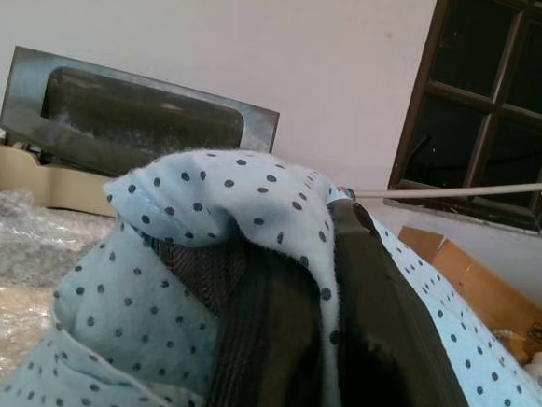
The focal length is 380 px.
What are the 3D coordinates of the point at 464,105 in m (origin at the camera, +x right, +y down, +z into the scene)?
(0.531, -0.271, 1.020)

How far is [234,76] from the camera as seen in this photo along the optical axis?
2.879 feet

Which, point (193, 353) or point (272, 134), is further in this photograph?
point (272, 134)

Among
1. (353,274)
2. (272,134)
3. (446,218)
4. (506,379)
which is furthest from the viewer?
(446,218)

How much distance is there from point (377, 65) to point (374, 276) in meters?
0.971

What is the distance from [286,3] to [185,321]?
915 millimetres

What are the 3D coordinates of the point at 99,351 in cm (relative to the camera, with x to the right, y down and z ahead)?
(-3.6, 3.1, 8.1)

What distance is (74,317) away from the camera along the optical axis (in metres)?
0.083

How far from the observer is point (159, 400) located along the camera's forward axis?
0.259 ft

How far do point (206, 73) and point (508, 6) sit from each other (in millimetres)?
819

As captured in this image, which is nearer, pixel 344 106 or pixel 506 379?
pixel 506 379

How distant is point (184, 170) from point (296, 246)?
2.9 cm

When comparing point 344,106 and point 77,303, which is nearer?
point 77,303

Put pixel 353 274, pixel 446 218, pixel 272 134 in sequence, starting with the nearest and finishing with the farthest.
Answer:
1. pixel 353 274
2. pixel 272 134
3. pixel 446 218

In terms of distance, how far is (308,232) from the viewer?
0.066 meters

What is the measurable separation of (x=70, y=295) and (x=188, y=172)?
0.130ft

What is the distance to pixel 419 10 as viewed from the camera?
3.021 ft

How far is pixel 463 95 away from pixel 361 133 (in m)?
0.316

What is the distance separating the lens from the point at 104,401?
0.080m

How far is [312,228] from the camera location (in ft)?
0.222

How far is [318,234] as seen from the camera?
0.067m

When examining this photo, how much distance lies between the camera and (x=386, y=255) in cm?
7.0

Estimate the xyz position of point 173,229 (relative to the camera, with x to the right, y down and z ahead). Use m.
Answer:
(-0.020, 0.005, 0.079)
